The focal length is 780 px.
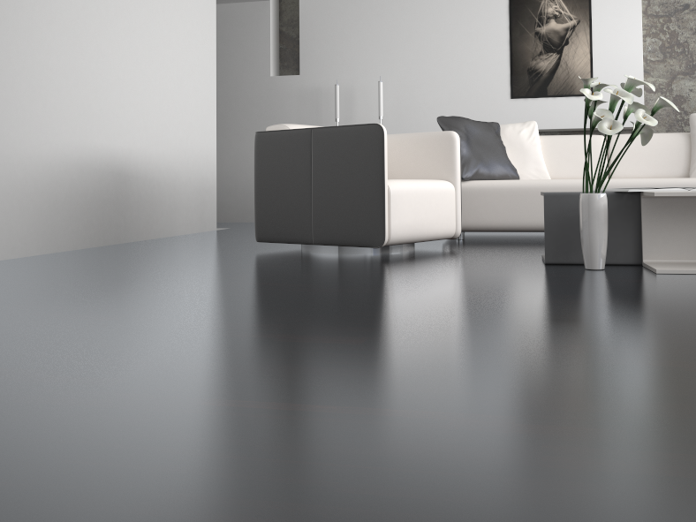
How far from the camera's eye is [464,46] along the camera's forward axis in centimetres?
726

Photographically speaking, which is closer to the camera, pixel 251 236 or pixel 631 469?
pixel 631 469

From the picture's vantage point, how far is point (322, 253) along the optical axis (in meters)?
4.11

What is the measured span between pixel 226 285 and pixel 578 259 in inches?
61.2

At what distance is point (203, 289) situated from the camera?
2.71 metres

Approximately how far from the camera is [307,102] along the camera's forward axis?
7.66 meters

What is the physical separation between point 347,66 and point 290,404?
260 inches

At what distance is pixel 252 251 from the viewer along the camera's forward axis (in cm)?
430

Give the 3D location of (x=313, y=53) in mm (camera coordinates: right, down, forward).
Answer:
(-342, -2071, 7598)

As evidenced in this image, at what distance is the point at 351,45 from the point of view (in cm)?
750

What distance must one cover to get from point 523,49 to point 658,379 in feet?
20.4

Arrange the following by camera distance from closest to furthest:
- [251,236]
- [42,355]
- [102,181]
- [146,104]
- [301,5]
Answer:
1. [42,355]
2. [102,181]
3. [146,104]
4. [251,236]
5. [301,5]

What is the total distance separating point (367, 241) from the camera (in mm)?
3850

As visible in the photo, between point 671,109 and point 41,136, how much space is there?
5.62 metres

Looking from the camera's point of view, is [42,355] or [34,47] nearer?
[42,355]

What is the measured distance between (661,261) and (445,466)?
2.60 m

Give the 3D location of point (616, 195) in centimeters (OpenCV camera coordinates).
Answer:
(115, -28, 334)

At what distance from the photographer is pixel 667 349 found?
1.67 meters

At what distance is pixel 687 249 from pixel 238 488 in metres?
2.82

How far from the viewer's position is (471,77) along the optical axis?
23.8 feet

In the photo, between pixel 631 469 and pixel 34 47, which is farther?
pixel 34 47

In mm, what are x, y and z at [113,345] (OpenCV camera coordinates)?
(-518, 184, 1756)

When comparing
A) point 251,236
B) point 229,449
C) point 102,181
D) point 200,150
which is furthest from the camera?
point 200,150
